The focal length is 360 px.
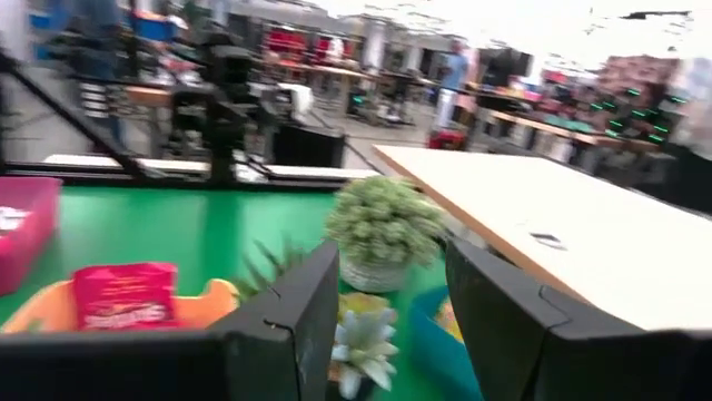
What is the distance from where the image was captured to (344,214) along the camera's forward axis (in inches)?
17.20

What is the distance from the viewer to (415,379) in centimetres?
34.4

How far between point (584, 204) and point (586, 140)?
214.2 cm

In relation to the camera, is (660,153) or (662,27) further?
(662,27)

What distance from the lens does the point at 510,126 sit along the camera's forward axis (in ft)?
11.731

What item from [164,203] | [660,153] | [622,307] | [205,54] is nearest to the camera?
[622,307]

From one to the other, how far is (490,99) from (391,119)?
48.80 inches

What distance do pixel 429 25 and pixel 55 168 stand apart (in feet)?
14.967

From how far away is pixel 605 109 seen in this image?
2.943 m

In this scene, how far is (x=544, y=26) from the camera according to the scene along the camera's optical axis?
11.838ft

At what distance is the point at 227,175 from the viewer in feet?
2.330

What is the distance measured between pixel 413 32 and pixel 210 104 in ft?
14.708

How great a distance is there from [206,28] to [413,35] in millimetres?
4367

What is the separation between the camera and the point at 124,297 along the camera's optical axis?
0.325 metres

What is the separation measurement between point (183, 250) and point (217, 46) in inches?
12.25

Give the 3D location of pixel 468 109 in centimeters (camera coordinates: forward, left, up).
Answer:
(391.0, -124.2, 97.8)

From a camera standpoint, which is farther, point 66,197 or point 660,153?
point 660,153

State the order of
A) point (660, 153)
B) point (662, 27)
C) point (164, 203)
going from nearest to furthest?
point (164, 203), point (660, 153), point (662, 27)

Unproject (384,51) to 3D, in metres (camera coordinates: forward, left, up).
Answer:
(4.485, -0.375, 1.841)

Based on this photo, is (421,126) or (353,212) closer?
(353,212)

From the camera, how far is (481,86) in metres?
3.801

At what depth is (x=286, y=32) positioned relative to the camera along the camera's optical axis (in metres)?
4.264

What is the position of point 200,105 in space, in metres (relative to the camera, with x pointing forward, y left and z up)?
(0.499, 0.212, 0.131)
